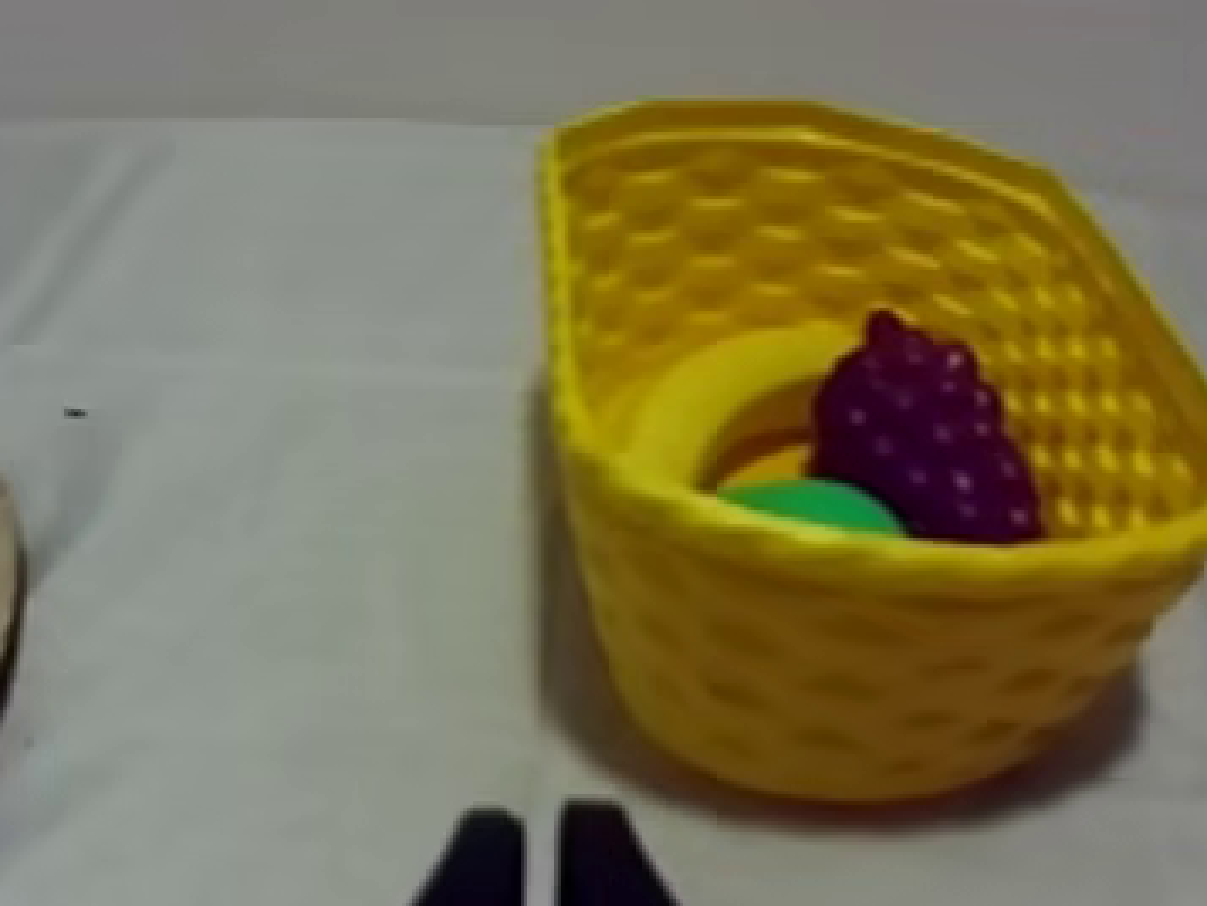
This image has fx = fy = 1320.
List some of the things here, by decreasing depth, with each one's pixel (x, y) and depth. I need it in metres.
purple grape bunch: [907, 417], 0.377 m
green fruit: [819, 502], 0.366 m

